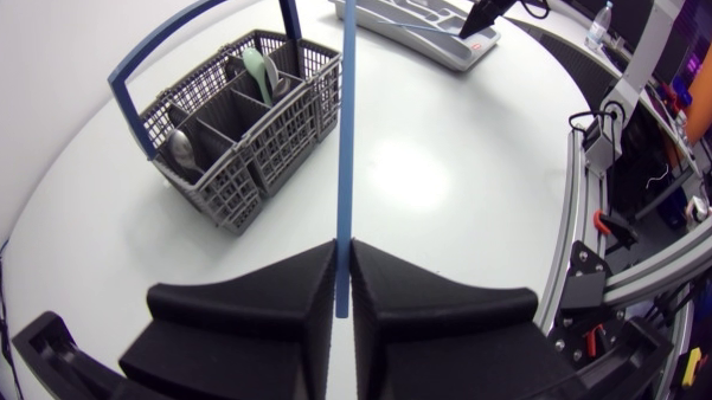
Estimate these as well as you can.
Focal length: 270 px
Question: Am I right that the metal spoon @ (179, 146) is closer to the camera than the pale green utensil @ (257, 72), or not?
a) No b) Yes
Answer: b

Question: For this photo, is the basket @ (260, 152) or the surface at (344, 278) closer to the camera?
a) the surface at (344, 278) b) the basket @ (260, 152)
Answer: a

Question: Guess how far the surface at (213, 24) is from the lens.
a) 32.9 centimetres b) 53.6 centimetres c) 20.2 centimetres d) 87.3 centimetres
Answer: b

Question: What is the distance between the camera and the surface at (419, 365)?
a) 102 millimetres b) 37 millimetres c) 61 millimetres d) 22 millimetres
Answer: b

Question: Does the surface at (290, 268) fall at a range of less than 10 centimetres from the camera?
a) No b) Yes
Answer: b

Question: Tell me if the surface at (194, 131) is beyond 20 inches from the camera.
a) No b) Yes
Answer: a

